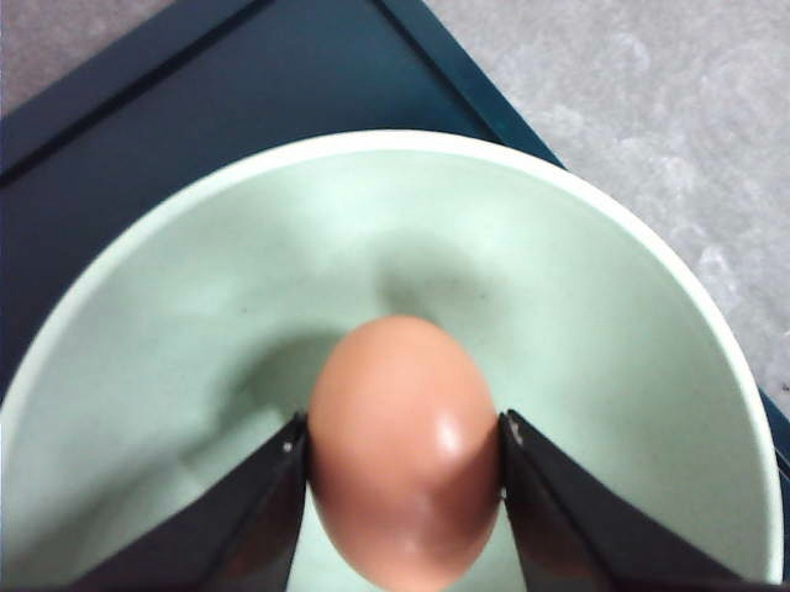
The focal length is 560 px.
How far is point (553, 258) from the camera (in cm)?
12.3
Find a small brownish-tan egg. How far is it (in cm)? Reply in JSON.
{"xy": [404, 443], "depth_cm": 10.7}
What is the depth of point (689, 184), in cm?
18.0
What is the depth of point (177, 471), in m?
0.128
